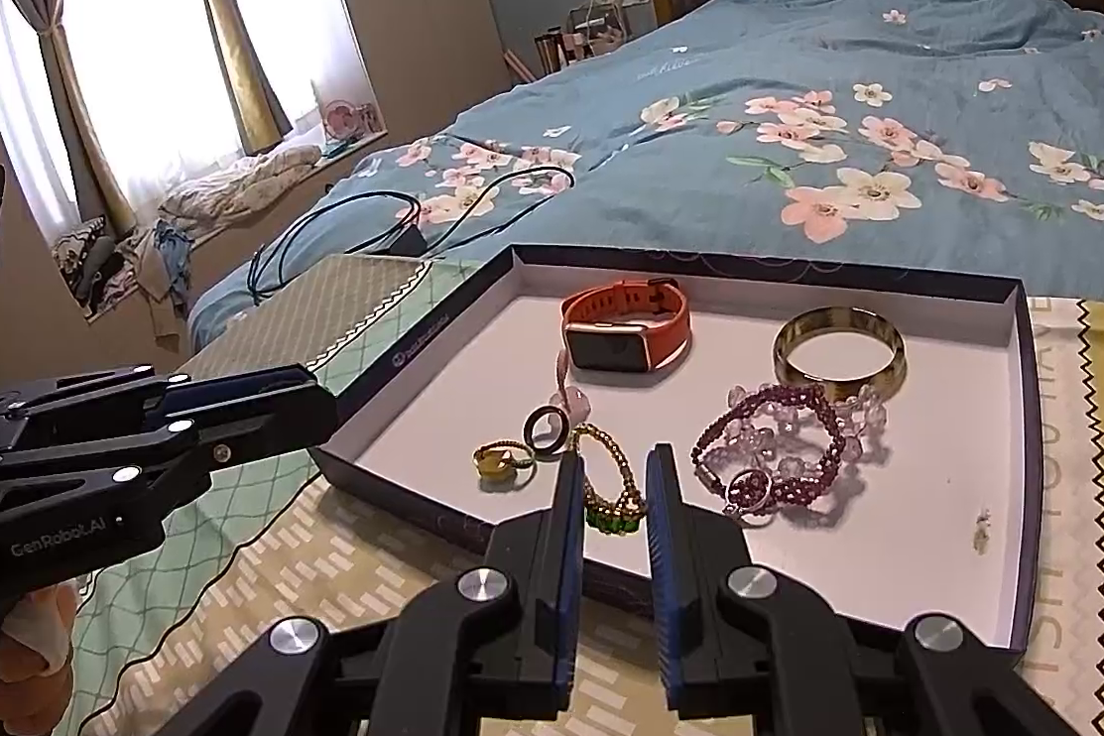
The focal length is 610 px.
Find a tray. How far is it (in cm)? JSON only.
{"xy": [940, 526], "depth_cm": 18.3}
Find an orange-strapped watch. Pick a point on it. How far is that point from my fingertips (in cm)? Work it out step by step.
Where the fingertips would meet: pixel (615, 488), depth ~ 12.9 cm
Orange-strapped watch: pixel (626, 337), depth ~ 28.3 cm
Forward = object depth - fingertip depth = 28.3 - 12.9 = 15.4 cm
Right of the fingertips ~ 0.7 cm
Down from the fingertips ~ -2.8 cm
Straight-line distance = sqrt(forward**2 + right**2 + down**2) = sqrt(15.4**2 + 0.7**2 + (-2.8)**2) = 15.7 cm
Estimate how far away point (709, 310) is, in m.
0.321
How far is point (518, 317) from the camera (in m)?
0.361
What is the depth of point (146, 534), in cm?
10.3
